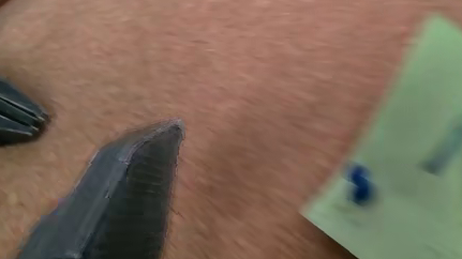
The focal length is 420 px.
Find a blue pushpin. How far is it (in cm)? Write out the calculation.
Location: (358, 176)
Endpoints: (357, 164), (363, 204)
Apparent size = √((363 − 357)² + (204 − 164)²) = 40 px
True size ≈ 1.2 cm
Distance = focal length × true size ÷ apparent size = 420 × 1.2 ÷ 40 = 12.6 cm
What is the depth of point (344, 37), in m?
0.158
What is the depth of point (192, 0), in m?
0.190
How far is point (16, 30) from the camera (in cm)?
20.4
